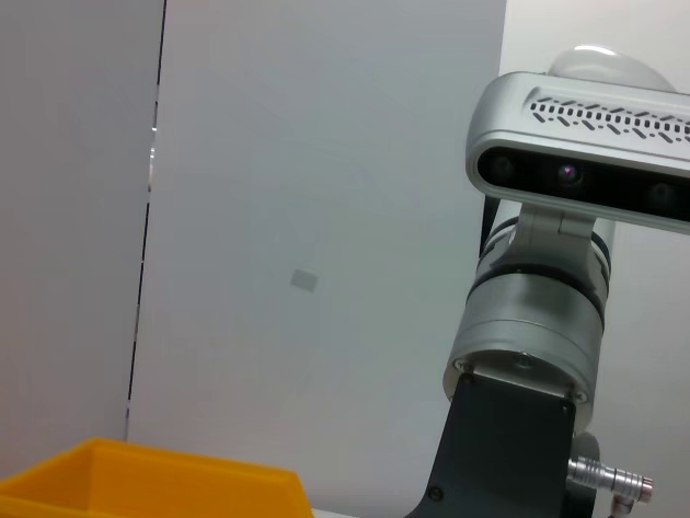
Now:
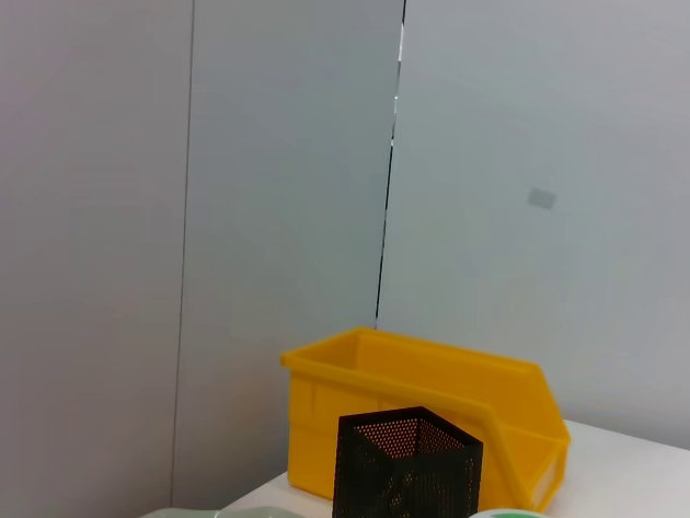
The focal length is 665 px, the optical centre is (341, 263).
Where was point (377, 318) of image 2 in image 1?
[129, 412]
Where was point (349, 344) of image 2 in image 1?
[82, 462]
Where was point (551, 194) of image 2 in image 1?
[313, 276]
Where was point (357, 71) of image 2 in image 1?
[101, 142]
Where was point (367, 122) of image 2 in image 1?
[115, 196]
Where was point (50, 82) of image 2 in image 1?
out of view
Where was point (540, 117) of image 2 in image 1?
[300, 199]
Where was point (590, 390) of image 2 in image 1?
[354, 476]
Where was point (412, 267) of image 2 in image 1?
[170, 354]
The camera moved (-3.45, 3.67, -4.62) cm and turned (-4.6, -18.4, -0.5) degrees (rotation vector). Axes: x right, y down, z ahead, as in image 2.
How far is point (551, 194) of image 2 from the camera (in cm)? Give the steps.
Match in image 1: (313, 276)
Lens distortion: small
With the camera's turn undone = (313, 276) rotated by (4.6, 18.4, 0.5) degrees = (532, 222)
Shift in y = 222 - 194 = 28 px
Pixels from centre = 222 - 263 = -41 px
Depth = (focal length × move down - pixels from centre × move ahead) / shift = (665 × 3.67 - (-41) × (-4.62)) / 28 = (2440.55 - 189.42) / 28 = 2251.13 / 28 = 80.4 cm
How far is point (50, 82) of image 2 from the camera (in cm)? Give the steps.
Match in image 1: out of view, so can't triangulate
Depth by eye ≈ 41.6 cm
